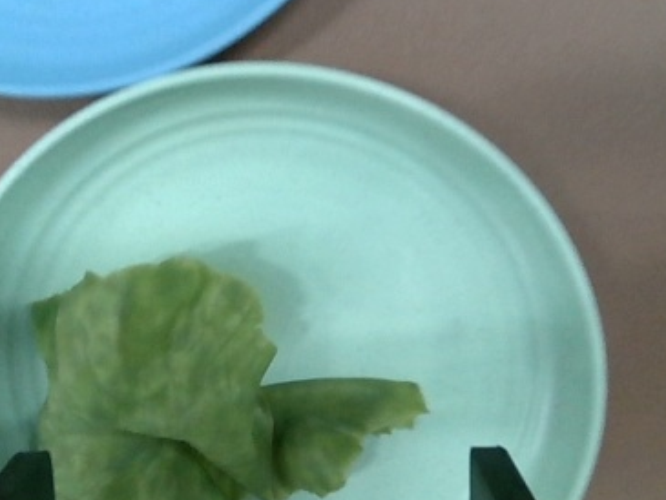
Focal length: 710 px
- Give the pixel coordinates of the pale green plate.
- (435,236)
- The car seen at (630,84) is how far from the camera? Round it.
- I can't see the car here.
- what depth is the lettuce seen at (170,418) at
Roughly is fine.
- Its depth is about 194 mm.
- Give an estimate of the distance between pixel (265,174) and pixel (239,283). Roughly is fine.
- They're about 36 mm apart.
